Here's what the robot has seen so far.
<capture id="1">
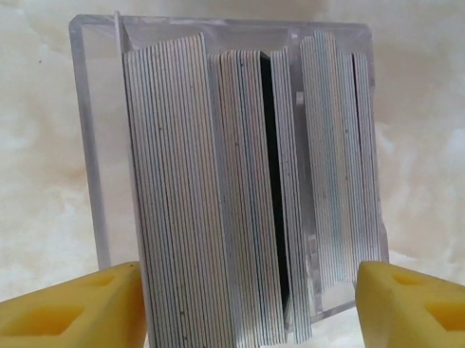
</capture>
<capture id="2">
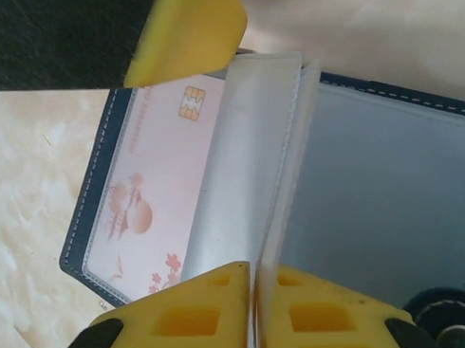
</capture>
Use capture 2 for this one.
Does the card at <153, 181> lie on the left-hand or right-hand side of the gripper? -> left
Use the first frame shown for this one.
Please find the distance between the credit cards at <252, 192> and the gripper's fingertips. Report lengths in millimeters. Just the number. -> 22
